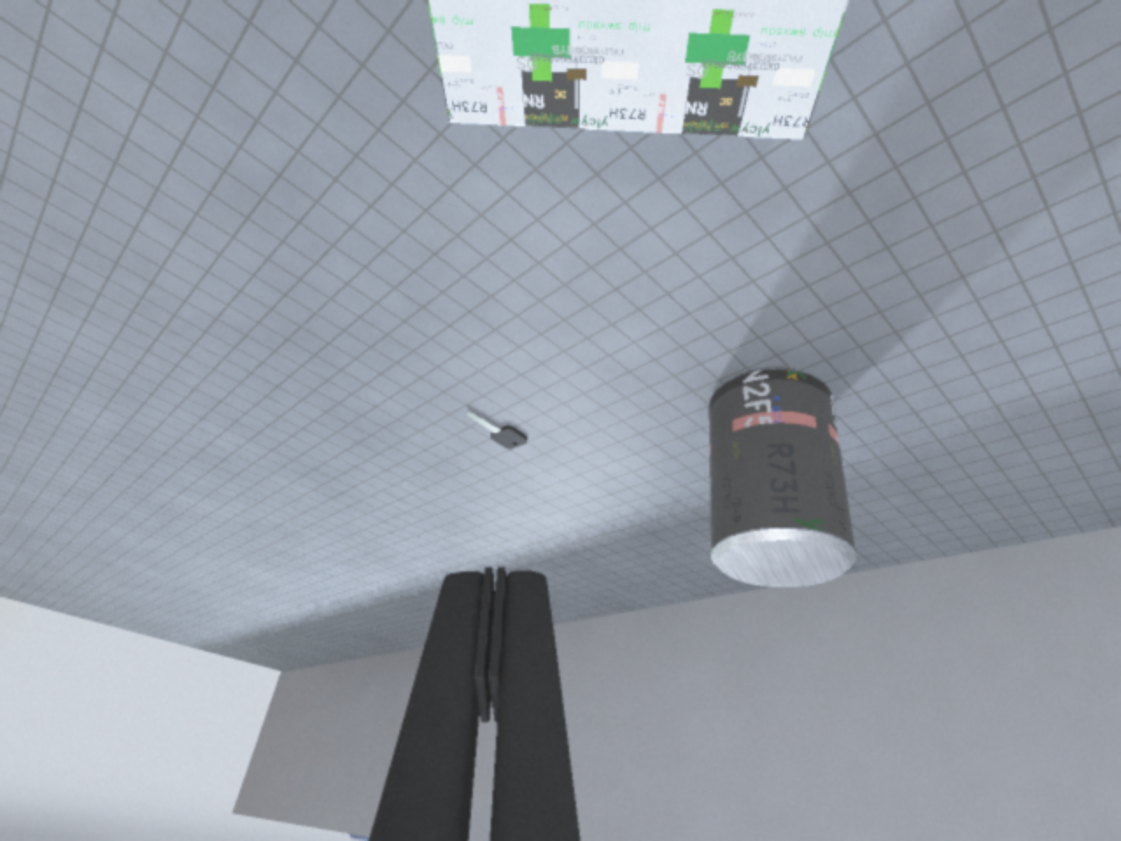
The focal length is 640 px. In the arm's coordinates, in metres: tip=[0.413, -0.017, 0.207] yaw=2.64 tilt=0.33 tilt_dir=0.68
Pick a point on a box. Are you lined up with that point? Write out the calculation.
Box: pixel (636, 63)
Going straight down, the gripper lands at: (591, 59)
Gap right in the image: about 0.016 m
Gap up in the image: about 0.000 m
Image right, in the arm's axes = (cos(yaw), sin(yaw)) = (cos(2.64), sin(2.64)) = (-0.877, 0.481)
Image up, in the arm's axes = (-sin(yaw), cos(yaw)) = (-0.481, -0.877)
Move = gap right * image right + gap up * image up = 0.016 * (-0.877, 0.481) + 0.000 * (-0.481, -0.877) = (-0.014, 0.008) m
Goal = tip + move = (0.413, -0.017) + (-0.014, 0.008) = (0.399, -0.009) m
Length of the move = sqrt((-0.014)^2 + 0.008^2) = 0.016 m
Lined up (within 0.02 m)? 0.016 < 0.02, so yes
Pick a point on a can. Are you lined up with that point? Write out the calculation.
Can: pixel (778, 480)
Going straight down, the gripper lands at: (591, 59)
Gap right in the image: about 0.111 m
Gap up in the image: about -0.180 m
Image right, in the arm's axes = (cos(yaw), sin(yaw)) = (cos(2.64), sin(2.64)) = (-0.877, 0.481)
Image up, in the arm's axes = (-sin(yaw), cos(yaw)) = (-0.481, -0.877)
Move = gap right * image right + gap up * image up = 0.111 * (-0.877, 0.481) + (-0.180) * (-0.481, -0.877) = (-0.011, 0.211) m
Goal = tip + move = (0.413, -0.017) + (-0.011, 0.211) = (0.402, 0.194) m
Length of the move = sqrt((-0.011)^2 + 0.211^2) = 0.211 m
Lined up (within 0.02 m)? 0.211 >= 0.02, so no
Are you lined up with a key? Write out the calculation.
Key: pixel (500, 433)
Going straight down, the gripper lands at: (591, 59)
Gap right in the image: about -0.055 m
Gap up in the image: about -0.283 m
Image right, in the arm's axes = (cos(yaw), sin(yaw)) = (cos(2.64), sin(2.64)) = (-0.877, 0.481)
Image up, in the arm's axes = (-sin(yaw), cos(yaw)) = (-0.481, -0.877)
Move = gap right * image right + gap up * image up = -0.055 * (-0.877, 0.481) + (-0.283) * (-0.481, -0.877) = (0.184, 0.222) m
Goal = tip + move = (0.413, -0.017) + (0.184, 0.222) = (0.597, 0.205) m
Length of the move = sqrt(0.184^2 + 0.222^2) = 0.288 m
Lined up (within 0.02 m)? 0.288 >= 0.02, so no
